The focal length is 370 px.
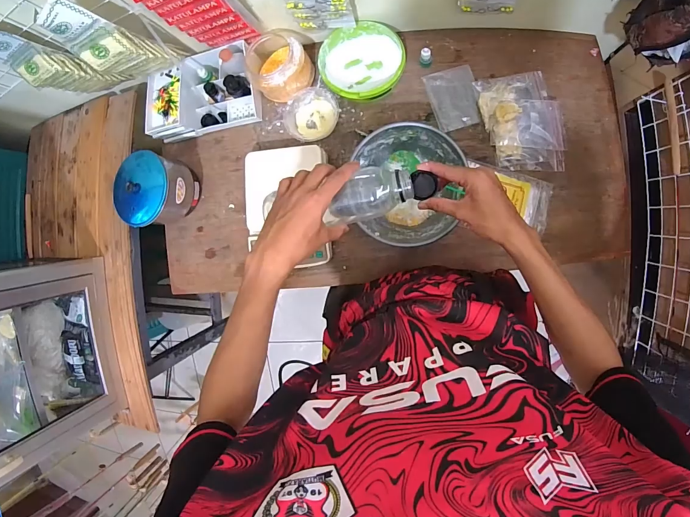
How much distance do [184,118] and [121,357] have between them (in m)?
0.53

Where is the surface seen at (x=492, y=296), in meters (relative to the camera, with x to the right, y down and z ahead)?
(0.191, 0.051, 0.459)

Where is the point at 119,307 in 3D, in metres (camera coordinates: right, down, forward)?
(-0.491, 0.110, 0.698)

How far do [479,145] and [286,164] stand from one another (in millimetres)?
357

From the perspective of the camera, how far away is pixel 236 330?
39.5cm

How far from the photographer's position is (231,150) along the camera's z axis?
710 millimetres

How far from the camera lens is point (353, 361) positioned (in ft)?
1.27

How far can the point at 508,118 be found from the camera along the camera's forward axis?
58.2cm

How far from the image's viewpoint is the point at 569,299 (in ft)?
1.21

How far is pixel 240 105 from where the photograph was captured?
2.254ft

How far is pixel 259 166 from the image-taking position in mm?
659

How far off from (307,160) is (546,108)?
458 millimetres

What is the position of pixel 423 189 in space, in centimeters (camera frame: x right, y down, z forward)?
(10.1, -8.8, 46.6)

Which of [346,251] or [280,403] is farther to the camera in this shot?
[346,251]

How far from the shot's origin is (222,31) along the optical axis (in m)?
0.53

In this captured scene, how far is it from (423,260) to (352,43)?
44.9cm

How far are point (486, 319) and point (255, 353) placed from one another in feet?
0.89

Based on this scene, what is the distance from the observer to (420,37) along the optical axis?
63.4 centimetres

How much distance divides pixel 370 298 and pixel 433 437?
282 mm
